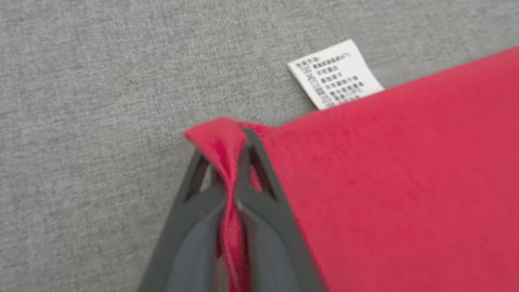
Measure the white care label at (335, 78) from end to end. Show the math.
True size ≈ 2.0 cm
Opposite edges: (324, 49), (344, 101)
Apparent size = √((344 - 324)² + (101 - 49)²) = 56 px
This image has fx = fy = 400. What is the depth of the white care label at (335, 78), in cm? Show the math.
Distance from the camera = focal length · true size / apparent size = 400 · 2.0 / 56 = 14.3 cm
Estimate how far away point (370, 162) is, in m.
0.13
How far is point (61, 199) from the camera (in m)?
0.11
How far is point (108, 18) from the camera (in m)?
0.13
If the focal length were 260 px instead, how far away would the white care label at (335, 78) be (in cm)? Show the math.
Distance from the camera = focal length · true size / apparent size = 260 · 2.0 / 56 = 9.3 cm
